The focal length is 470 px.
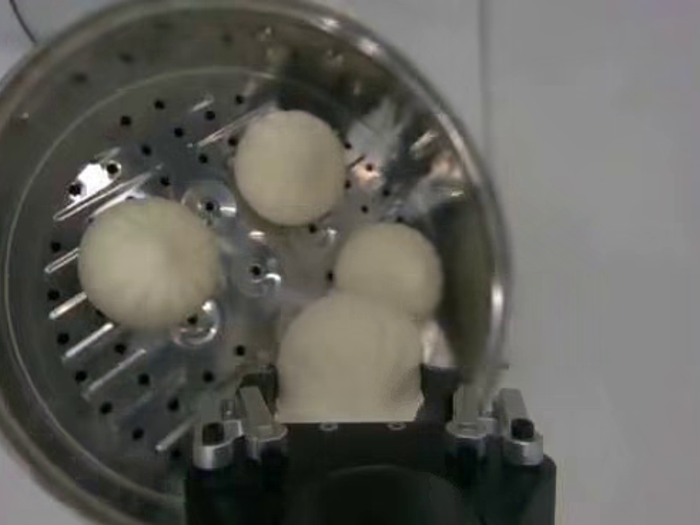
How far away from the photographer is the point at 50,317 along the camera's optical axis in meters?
0.25

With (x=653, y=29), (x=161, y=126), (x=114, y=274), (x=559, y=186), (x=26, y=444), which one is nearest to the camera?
(x=26, y=444)

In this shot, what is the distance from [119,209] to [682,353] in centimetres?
59.6

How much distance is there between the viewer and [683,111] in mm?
612

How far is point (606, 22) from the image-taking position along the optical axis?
58.1 cm

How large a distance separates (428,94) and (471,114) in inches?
12.69

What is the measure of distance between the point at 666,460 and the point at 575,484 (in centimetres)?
12.4

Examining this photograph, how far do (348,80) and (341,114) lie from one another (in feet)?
0.11

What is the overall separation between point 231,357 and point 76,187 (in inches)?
5.41

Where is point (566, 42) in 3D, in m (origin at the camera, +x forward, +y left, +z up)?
(0.543, -0.244, 0.249)

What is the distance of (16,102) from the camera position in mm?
208

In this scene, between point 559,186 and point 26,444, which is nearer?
point 26,444

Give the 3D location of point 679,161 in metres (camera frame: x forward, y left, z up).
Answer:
(0.594, -0.404, 0.123)

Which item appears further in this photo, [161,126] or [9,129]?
[161,126]

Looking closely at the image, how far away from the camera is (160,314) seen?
24.9cm

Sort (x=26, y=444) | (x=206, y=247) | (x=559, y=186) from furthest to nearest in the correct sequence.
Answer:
(x=559, y=186), (x=206, y=247), (x=26, y=444)

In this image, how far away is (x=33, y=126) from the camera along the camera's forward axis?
0.777 ft

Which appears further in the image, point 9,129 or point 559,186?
point 559,186

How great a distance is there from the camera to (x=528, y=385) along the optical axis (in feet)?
1.60

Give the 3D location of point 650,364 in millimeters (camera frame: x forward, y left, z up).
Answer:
(528, -330, -112)

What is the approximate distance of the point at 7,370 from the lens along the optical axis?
216 mm

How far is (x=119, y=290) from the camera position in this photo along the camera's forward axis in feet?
0.77

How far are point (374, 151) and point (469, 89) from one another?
305mm
